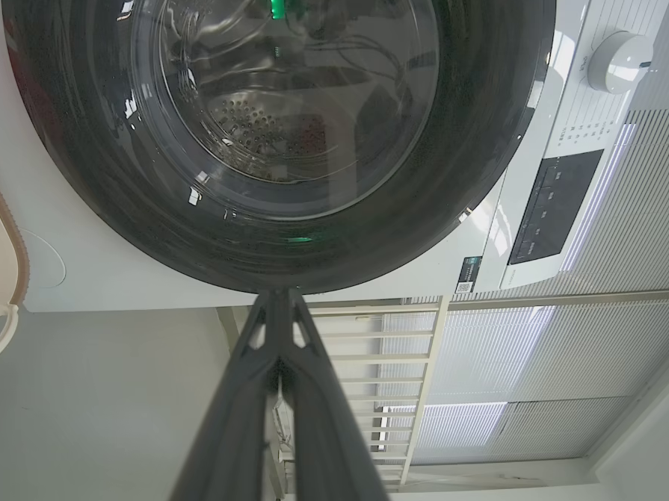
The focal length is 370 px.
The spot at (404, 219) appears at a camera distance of 42.2 cm.
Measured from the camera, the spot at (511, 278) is 53.2 cm away.
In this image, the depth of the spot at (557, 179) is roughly 44.6 cm.
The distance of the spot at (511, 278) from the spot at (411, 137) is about 26.6 cm.
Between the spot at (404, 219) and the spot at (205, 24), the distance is 29.4 cm.
